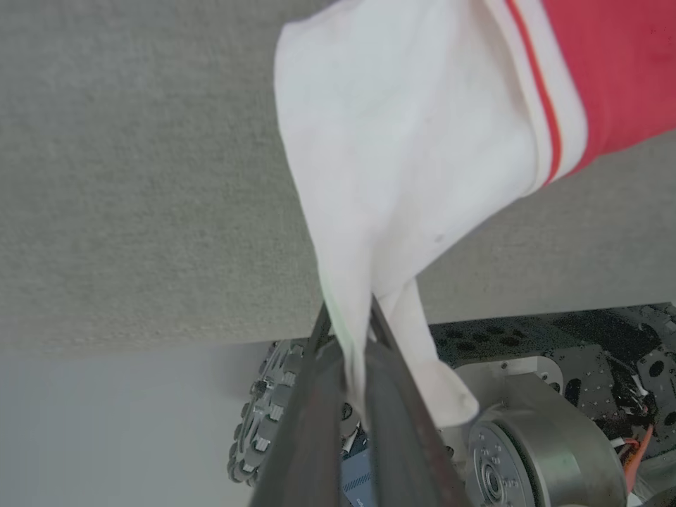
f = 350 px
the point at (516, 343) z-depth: 435 mm.
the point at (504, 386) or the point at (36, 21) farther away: The point at (504, 386).
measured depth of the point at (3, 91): 121 mm.
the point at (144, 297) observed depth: 159 mm.
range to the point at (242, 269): 156 mm.
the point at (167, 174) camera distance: 135 mm.
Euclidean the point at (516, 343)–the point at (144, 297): 430 mm.
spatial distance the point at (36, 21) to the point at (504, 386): 501 mm.
